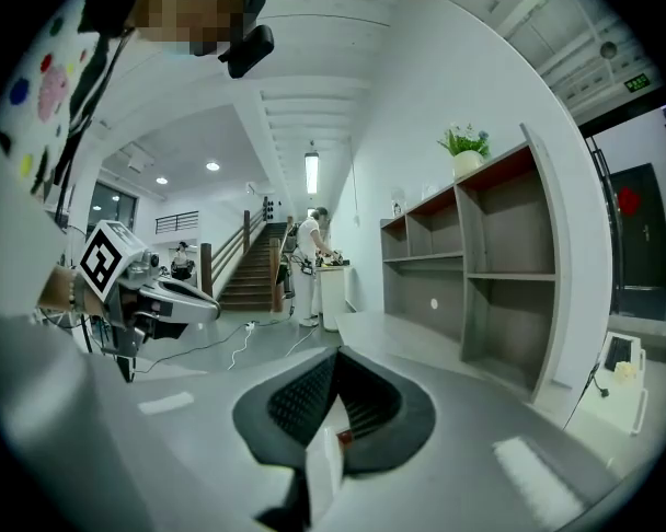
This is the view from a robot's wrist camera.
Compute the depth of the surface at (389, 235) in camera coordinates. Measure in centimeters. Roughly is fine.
around 102 cm

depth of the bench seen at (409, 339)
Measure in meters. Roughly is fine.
around 0.63 m

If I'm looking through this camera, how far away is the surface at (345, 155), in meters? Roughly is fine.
around 2.25 m

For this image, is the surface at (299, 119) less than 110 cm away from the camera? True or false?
false

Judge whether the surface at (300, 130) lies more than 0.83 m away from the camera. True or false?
true

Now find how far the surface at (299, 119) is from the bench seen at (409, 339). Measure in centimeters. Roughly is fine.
around 256 cm

